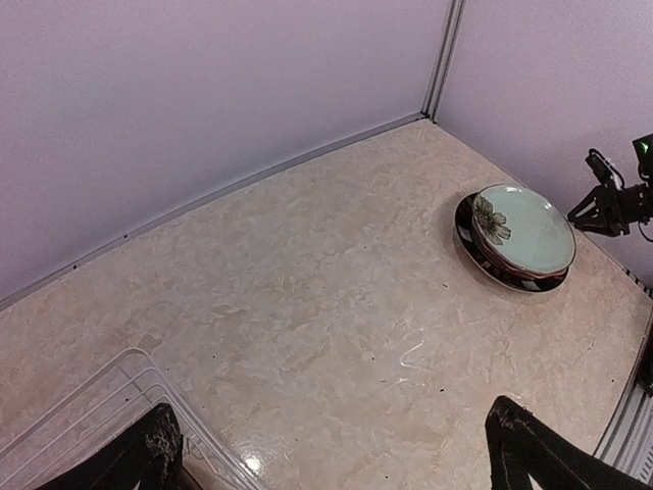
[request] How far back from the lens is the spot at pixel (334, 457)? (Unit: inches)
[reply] 13.9 in
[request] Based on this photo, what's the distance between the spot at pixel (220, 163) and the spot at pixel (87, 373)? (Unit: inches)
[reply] 15.9 in
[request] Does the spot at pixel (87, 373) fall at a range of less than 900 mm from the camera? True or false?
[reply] True
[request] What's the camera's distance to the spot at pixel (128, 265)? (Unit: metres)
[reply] 0.495 m
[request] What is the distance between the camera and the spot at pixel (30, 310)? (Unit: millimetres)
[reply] 419 mm
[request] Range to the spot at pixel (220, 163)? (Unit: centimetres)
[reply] 60.6 cm
